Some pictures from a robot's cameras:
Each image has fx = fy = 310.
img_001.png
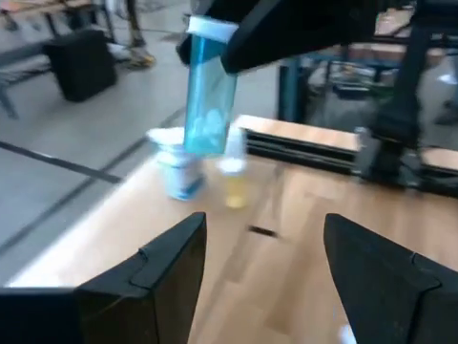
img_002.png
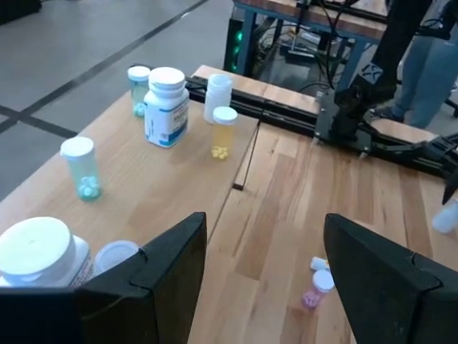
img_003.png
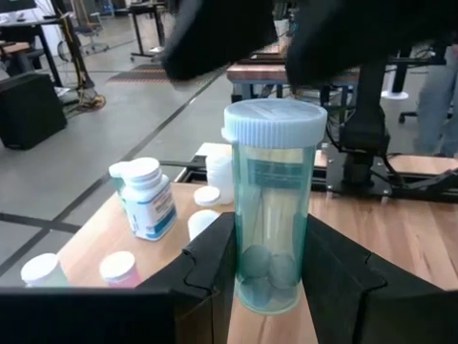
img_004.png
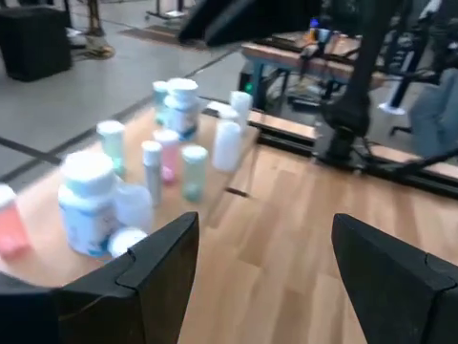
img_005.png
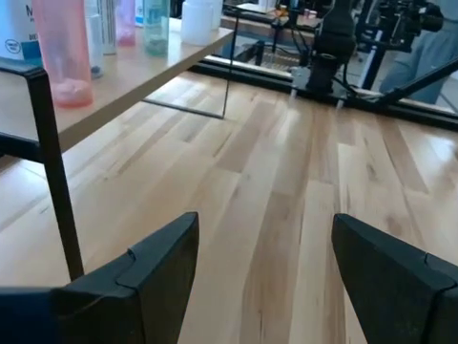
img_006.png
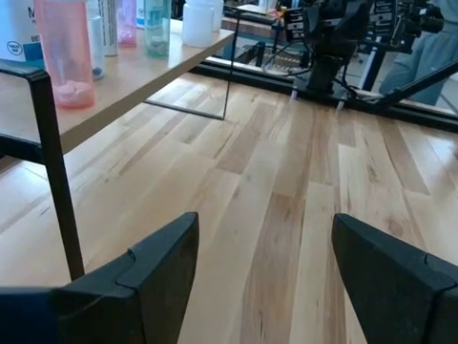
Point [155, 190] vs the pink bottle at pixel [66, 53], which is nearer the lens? the pink bottle at pixel [66, 53]
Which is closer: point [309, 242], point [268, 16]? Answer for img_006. point [309, 242]
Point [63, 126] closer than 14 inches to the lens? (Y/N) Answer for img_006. Y
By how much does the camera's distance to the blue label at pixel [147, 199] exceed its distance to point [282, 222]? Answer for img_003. 9.5 inches
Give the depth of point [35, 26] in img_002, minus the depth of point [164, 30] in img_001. -93.4 inches
